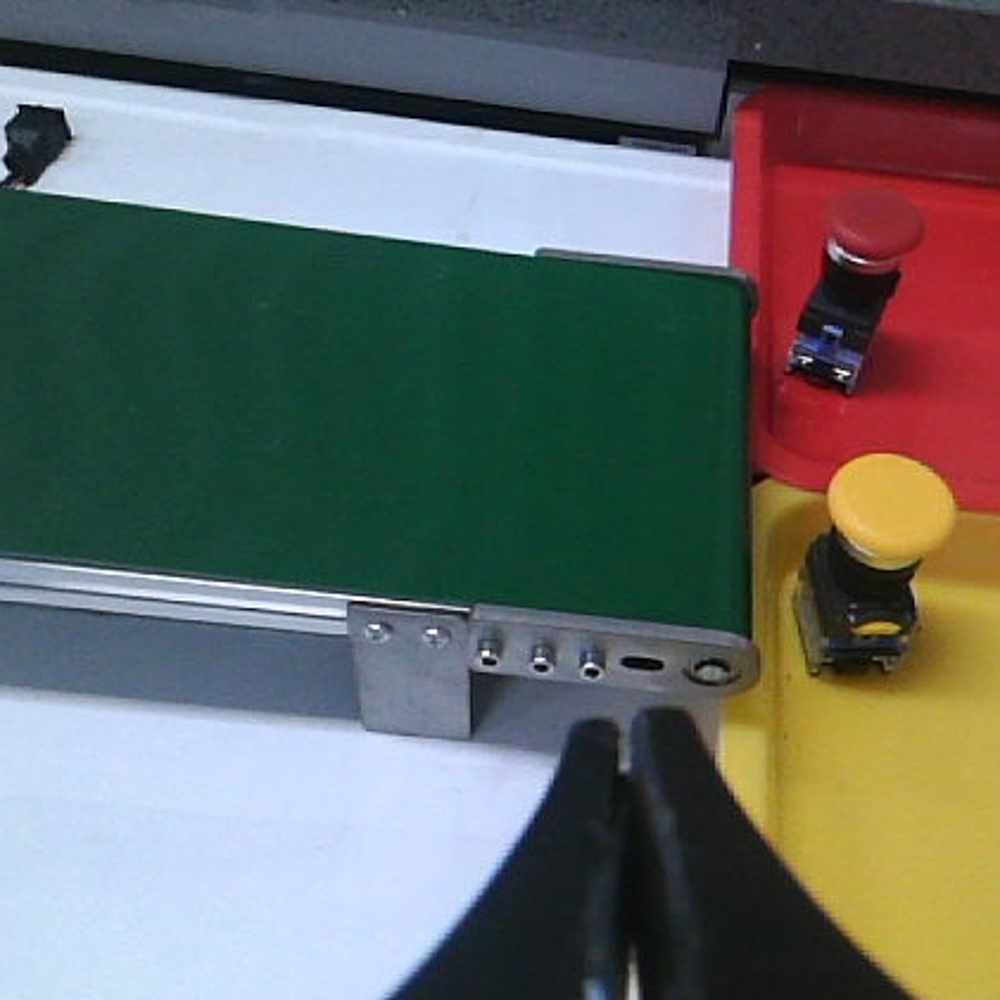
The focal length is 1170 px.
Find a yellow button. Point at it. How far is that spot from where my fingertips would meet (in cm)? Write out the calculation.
Where the fingertips would meet: at (654, 808), depth ≈ 11.7 cm
Yellow button: at (887, 502), depth ≈ 34.5 cm
Forward = object depth − fingertip depth = 34.5 − 11.7 = 22.8 cm
Right of the fingertips ≈ 7.4 cm
Down from the fingertips ≈ -2.8 cm
Distance = √(forward² + right² + down²) = √(22.8² + 7.4² + (-2.8)²) = 24.1 cm
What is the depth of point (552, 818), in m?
0.09
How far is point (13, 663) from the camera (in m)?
0.37
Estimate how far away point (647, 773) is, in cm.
9.8
